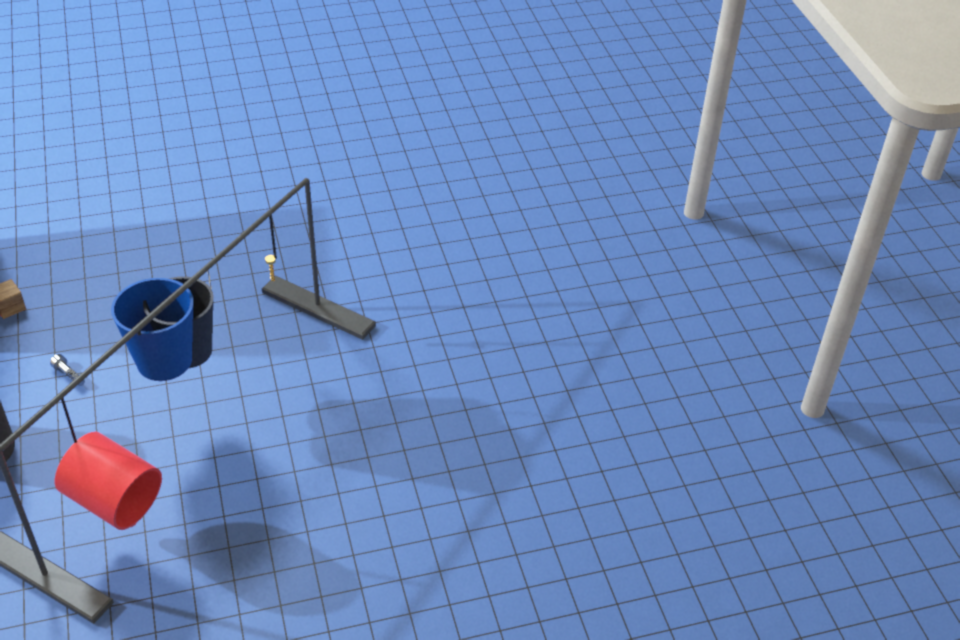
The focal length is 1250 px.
How far off is the bolt at x=62, y=365 from whoever took this picture? Tell me briefly.
=> 1.52 m from the camera.
How far off is the mug at x=107, y=479 from whoever took this picture? Tell me briefly.
=> 1.25 m from the camera.
How far off is the cup at x=163, y=344 from whoever took this picture? Tell me briefly.
=> 1.32 m from the camera.
How far off is the spot at pixel x=659, y=149 from whoever took this picture? Tell me briefly.
=> 1.88 m from the camera.
How far off is the spot at pixel x=60, y=449 from whoever took this picture? Tell me briefly.
=> 1.45 m from the camera.
How far off is the spot at pixel x=113, y=523 from whoever took this picture? Tell me briefly.
=> 1.25 m from the camera.
Please report the distance between the lens and the spot at pixel x=115, y=483. Answer in a sentence.
=> I'd say 1.25 m.
Which is nearer in depth, the spot at pixel x=517, y=93 or the spot at pixel x=34, y=458? Answer in a sentence.
=> Pretty sure it's the spot at pixel x=34, y=458.
